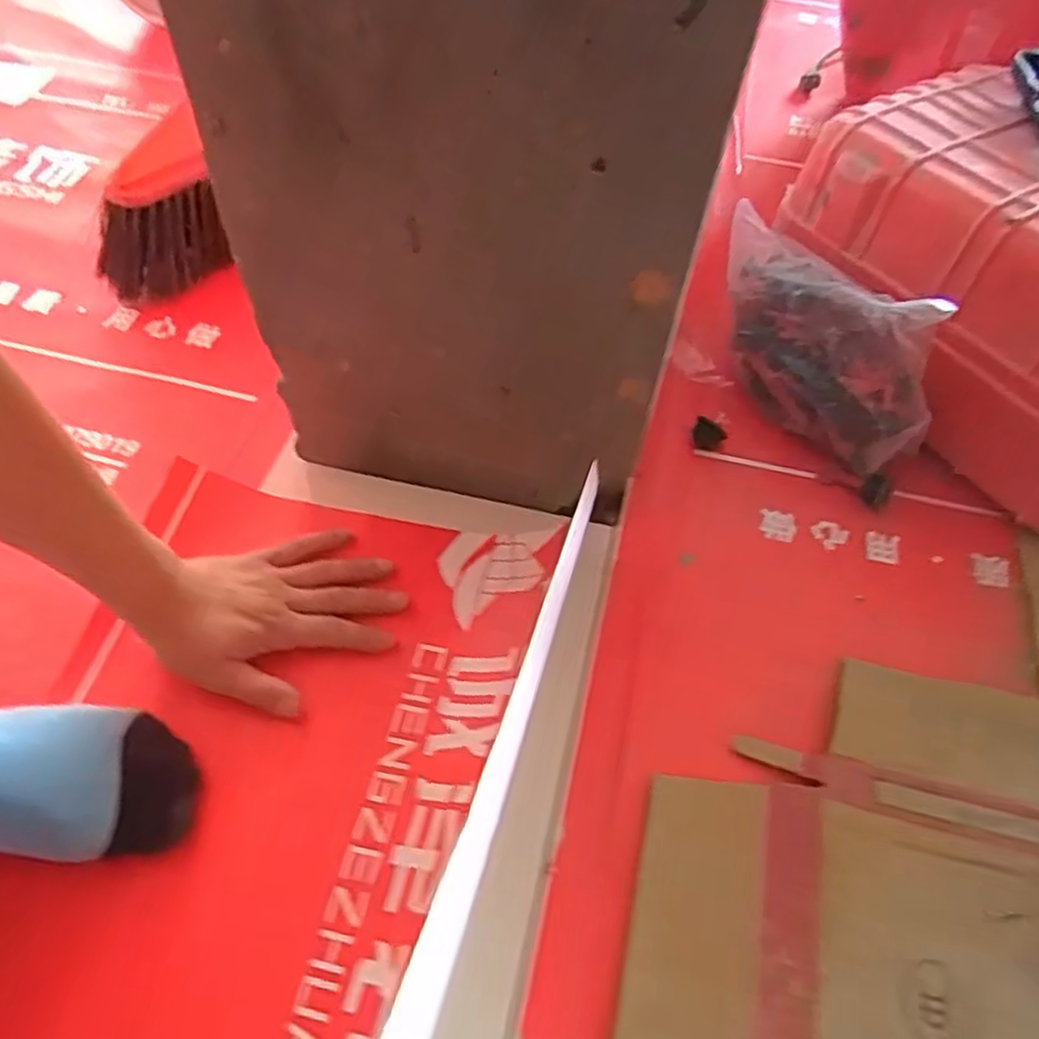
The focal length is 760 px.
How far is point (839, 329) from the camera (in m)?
0.586
